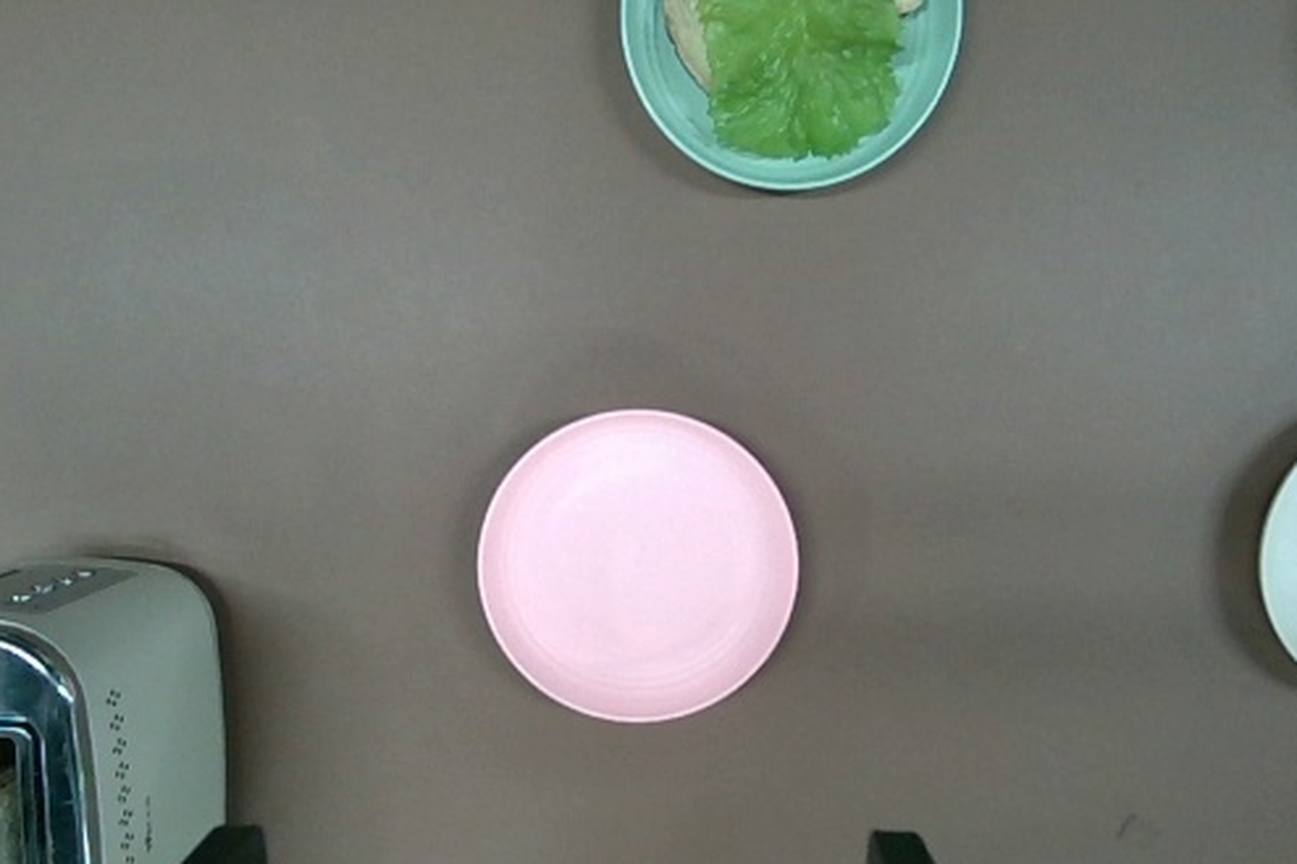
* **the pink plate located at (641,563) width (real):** 20.2 centimetres
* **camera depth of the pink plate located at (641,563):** 65.7 centimetres
